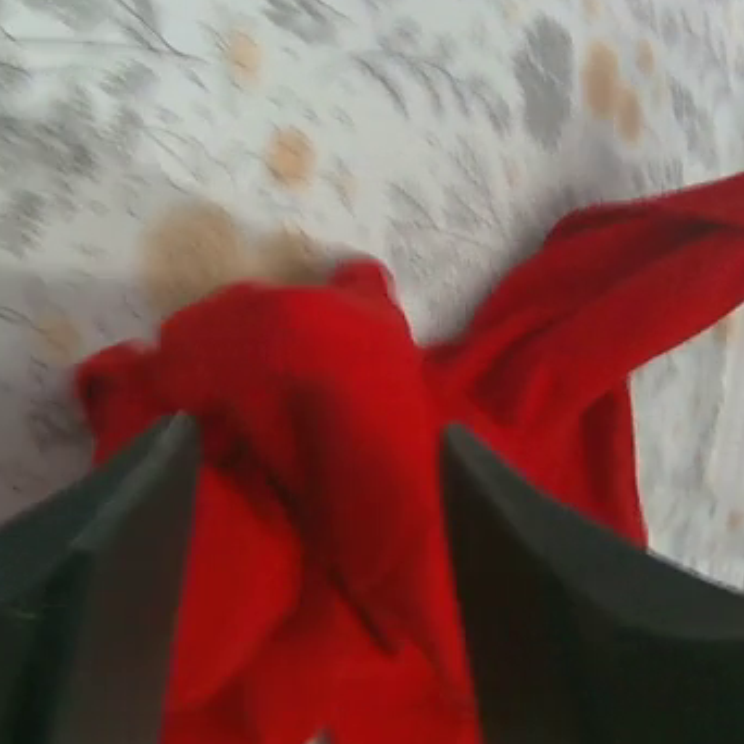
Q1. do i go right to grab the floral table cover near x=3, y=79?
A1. No

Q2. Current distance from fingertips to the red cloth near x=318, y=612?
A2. Approx. 10.4 centimetres

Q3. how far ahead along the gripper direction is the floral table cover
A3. Approx. 10.6 centimetres

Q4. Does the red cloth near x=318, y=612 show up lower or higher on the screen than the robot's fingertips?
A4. Lower

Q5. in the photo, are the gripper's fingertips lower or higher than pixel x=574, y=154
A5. Lower

